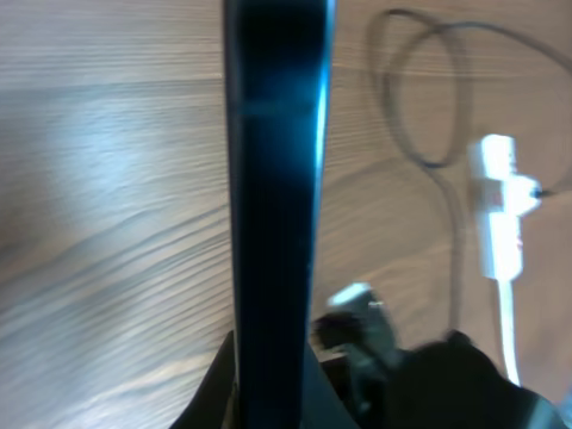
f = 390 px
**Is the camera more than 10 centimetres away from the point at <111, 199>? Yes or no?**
Yes.

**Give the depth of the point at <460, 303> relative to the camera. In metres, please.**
The point at <460, 303> sits about 0.539 metres away.

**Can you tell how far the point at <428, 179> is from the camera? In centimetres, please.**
About 48.8 centimetres.

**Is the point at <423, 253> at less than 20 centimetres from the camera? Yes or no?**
No.

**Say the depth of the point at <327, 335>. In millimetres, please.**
273 millimetres or so.

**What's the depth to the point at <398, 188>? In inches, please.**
I'd say 17.9 inches.

